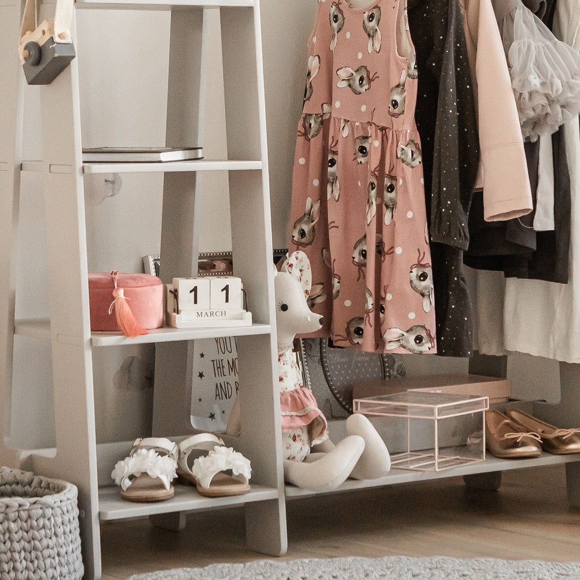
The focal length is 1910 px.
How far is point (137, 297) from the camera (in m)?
2.952
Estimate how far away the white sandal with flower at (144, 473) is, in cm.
295.5
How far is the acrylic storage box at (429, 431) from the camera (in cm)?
323.4
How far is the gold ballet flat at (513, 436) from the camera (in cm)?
325.4
